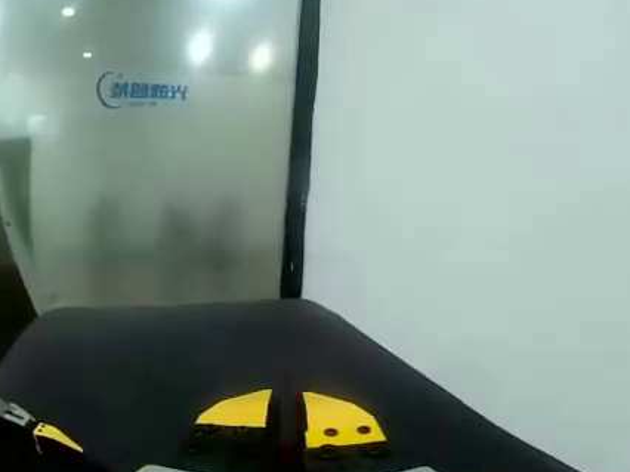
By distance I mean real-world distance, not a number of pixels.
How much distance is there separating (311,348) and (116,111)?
713mm

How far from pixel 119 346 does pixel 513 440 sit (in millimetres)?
638

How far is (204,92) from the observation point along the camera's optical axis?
0.713 metres

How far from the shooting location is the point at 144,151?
671 millimetres

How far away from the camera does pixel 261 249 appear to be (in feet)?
2.790

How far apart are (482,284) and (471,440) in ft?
0.697

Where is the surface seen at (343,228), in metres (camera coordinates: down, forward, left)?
(-0.017, 0.701, -0.065)

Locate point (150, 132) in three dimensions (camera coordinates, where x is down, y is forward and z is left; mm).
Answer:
(-262, 669, 403)

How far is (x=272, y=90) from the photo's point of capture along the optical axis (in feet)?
2.602

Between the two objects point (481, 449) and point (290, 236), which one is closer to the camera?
point (481, 449)

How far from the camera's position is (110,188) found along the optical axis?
25.45 inches

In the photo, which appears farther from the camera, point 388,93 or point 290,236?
point 290,236

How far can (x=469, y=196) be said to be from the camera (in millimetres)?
414

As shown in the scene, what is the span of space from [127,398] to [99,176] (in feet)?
1.816

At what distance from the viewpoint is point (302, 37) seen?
31.09 inches

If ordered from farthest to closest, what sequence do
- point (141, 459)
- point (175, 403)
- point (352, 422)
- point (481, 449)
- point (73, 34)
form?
point (73, 34)
point (175, 403)
point (481, 449)
point (141, 459)
point (352, 422)

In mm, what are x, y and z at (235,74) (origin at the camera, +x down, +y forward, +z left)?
(-434, 740, 204)

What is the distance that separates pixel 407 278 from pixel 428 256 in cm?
6.1

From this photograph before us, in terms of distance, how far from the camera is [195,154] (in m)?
0.732

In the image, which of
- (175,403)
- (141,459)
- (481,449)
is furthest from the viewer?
(175,403)

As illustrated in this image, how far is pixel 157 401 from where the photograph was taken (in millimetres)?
334

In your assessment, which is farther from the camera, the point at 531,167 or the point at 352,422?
the point at 531,167

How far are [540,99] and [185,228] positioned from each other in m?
0.783
